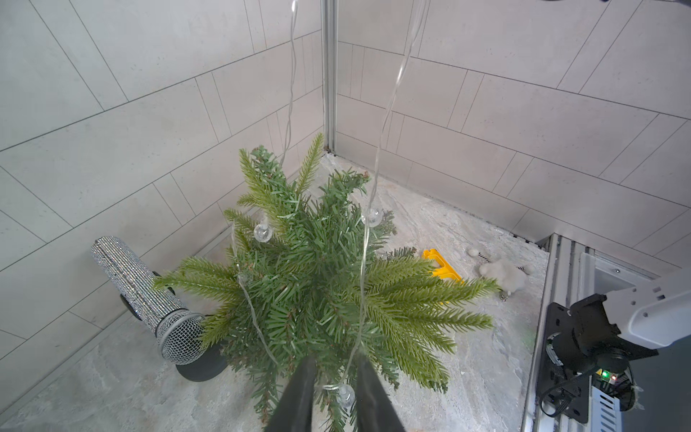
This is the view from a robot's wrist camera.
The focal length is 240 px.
- Let me know the depth of the tree. No need to be exact. Say it as you would aloud.
- twenty-three centimetres
- Is the gripper's aim off the tree by no more than 3 centimetres?
- nope
